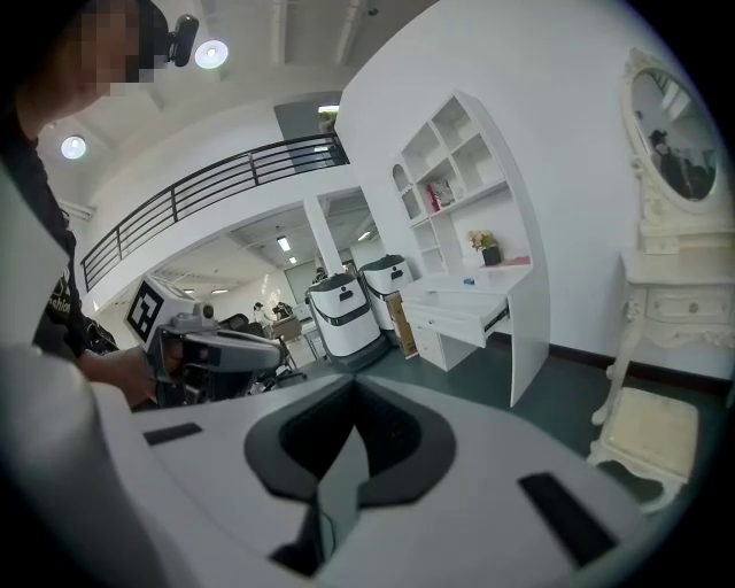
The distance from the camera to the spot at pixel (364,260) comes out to 16 ft.
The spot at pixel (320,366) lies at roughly 8 ft from the camera.
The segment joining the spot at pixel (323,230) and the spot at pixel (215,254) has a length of 8 ft.
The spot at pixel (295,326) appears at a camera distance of 14 ft.
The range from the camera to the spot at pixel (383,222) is 8 ft.
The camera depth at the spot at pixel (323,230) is 8 ft.
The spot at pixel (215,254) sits 10 ft from the camera.
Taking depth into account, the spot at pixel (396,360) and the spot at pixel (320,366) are 4 ft apart.
